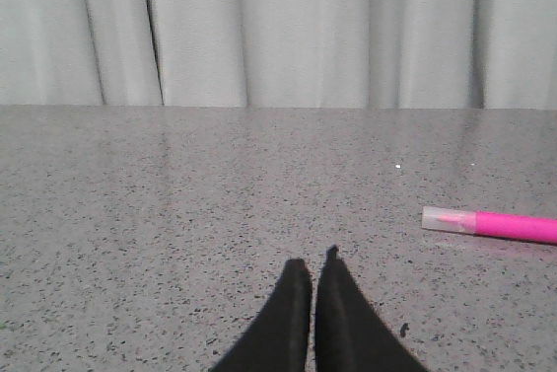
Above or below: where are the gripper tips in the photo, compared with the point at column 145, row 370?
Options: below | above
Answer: above
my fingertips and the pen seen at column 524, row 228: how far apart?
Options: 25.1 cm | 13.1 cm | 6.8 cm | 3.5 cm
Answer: 25.1 cm
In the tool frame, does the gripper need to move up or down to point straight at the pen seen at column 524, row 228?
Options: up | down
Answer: down
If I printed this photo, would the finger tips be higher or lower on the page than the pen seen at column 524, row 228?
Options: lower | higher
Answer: lower
